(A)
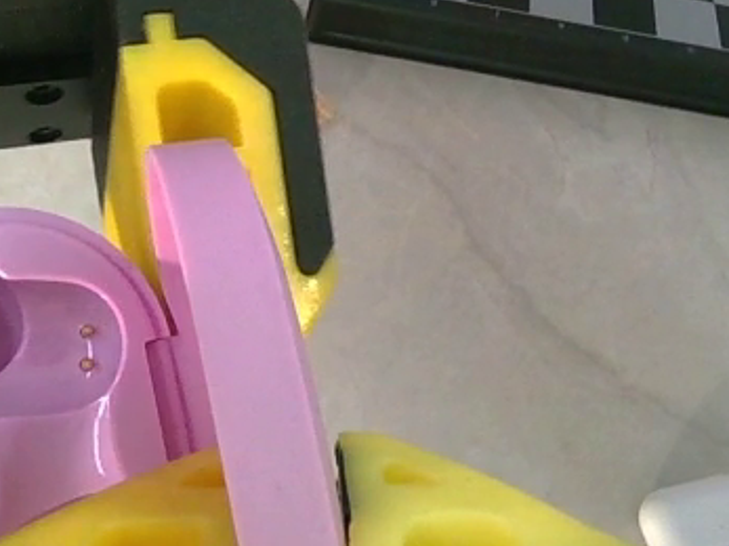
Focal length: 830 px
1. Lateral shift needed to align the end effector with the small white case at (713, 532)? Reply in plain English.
For the fingers to line up with the small white case at (713, 532), the hand should shift 18.3 centimetres right.
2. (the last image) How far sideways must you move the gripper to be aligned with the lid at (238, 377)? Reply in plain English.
The left-right offset of the lid at (238, 377) with respect to the end effector is 0.6 centimetres left.
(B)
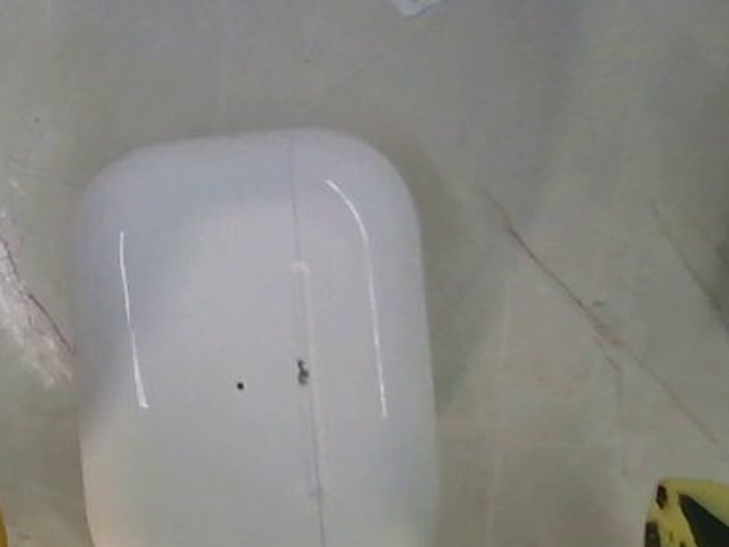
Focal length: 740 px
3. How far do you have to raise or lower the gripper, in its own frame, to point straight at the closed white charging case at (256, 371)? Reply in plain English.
For the arm to point straight at the closed white charging case at (256, 371), its up/down shift in the gripper's own frame is 2.1 centimetres up.
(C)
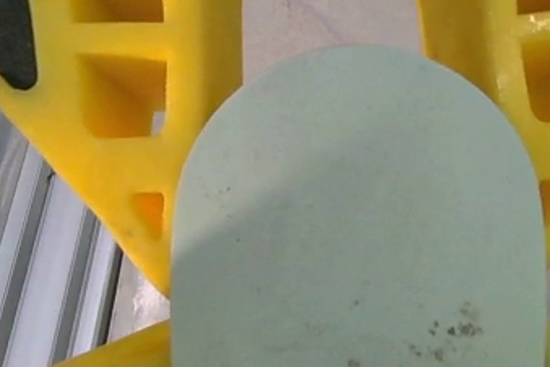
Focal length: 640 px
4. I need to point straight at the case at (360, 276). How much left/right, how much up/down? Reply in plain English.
The end effector points straight at the case at (360, 276) after shifting 0.0 centimetres right and 2.9 centimetres up.
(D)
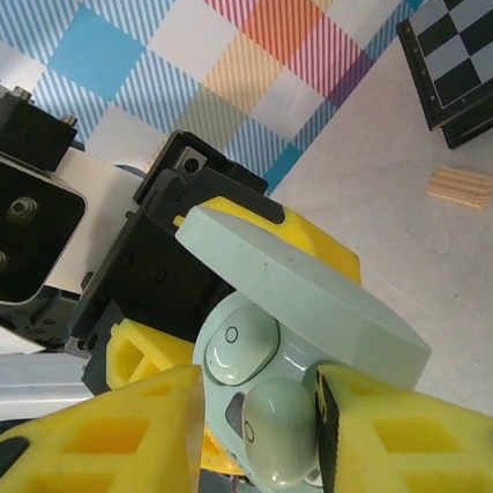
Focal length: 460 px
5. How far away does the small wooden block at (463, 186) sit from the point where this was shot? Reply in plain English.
In this image, the depth of the small wooden block at (463, 186) is roughly 42.6 centimetres.
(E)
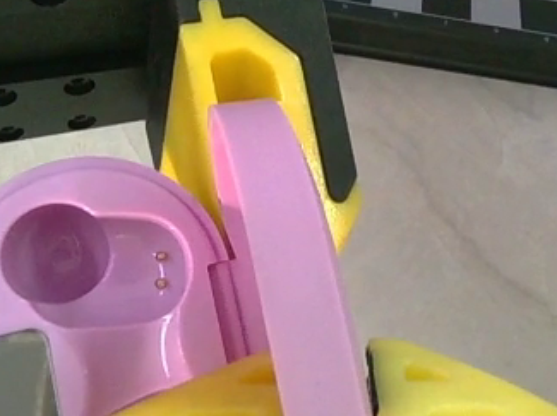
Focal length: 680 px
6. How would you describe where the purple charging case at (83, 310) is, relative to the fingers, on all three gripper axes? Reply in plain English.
The fingertips will meet the purple charging case at (83, 310) after a gripper-frame move of 3.6 centimetres left, 0.8 centimetres up and 0.5 centimetres forward.
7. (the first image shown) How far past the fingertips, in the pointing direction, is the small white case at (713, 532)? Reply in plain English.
The gripper's remaining advance to be level with the small white case at (713, 532) is 18.5 centimetres.
